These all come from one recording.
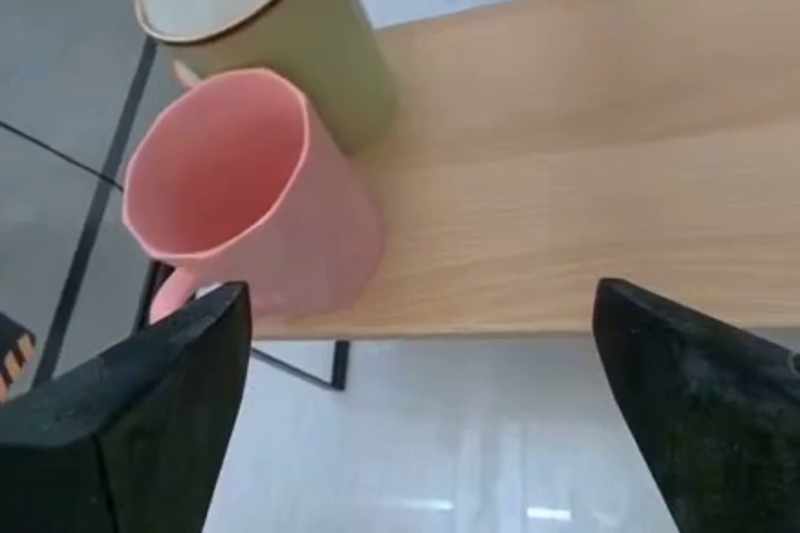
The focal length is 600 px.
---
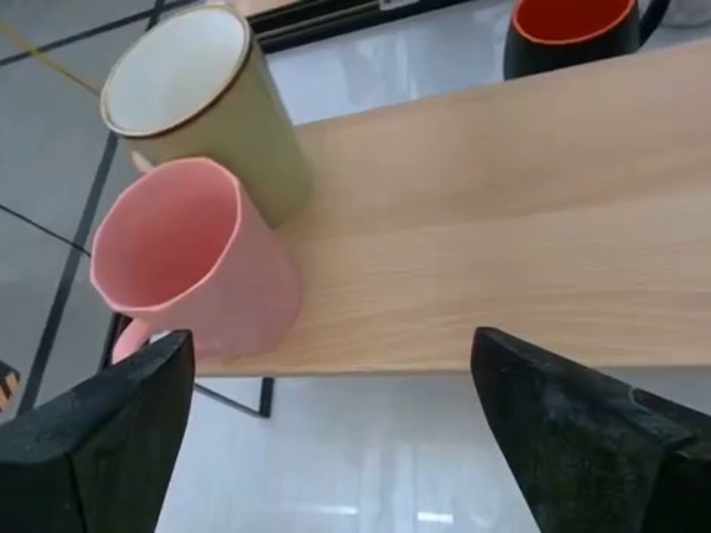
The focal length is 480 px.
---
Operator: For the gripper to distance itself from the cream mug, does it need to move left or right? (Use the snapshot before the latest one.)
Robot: right
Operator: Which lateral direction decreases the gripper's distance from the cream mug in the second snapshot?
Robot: left
